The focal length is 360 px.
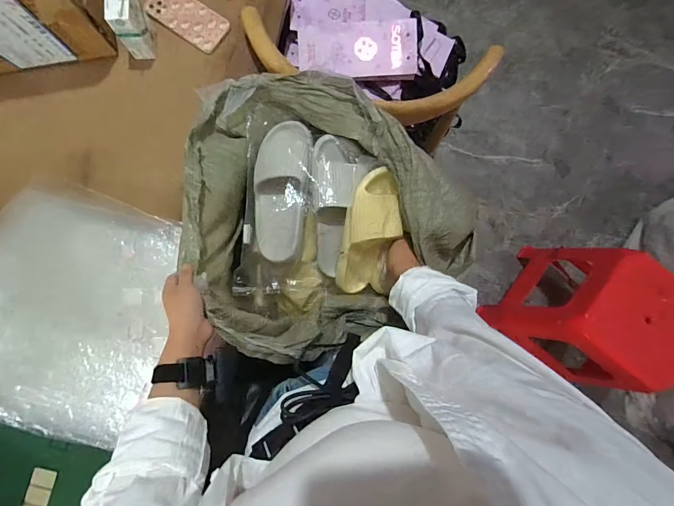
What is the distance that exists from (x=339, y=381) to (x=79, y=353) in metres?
0.478

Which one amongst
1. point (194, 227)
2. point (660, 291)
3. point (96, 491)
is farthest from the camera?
point (660, 291)

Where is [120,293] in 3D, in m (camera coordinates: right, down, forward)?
(-0.382, 0.071, 0.628)

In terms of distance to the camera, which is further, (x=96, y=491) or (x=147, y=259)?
(x=147, y=259)

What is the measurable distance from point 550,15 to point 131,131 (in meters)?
1.578

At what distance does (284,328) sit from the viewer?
0.630 m

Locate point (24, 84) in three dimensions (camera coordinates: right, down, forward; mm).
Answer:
(-600, -323, 683)

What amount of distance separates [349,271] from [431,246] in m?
0.162

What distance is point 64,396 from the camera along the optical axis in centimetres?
59.3

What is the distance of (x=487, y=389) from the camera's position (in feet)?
0.864

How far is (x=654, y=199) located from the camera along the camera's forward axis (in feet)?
4.216

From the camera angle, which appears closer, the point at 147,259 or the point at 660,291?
the point at 147,259

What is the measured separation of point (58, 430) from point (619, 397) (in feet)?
5.375

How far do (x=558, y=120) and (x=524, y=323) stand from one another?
2.714 ft

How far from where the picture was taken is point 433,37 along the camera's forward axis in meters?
0.888

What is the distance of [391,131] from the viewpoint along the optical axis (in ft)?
1.923

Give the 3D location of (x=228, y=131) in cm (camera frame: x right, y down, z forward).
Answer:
(-20.2, -22.6, 66.1)

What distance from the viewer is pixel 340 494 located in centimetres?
23.6

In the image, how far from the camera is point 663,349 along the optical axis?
2.761 ft

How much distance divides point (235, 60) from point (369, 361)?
0.638m

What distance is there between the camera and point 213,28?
0.700 m

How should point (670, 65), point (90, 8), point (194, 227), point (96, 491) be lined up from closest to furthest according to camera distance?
point (96, 491), point (194, 227), point (90, 8), point (670, 65)

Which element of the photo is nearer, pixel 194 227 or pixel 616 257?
pixel 194 227
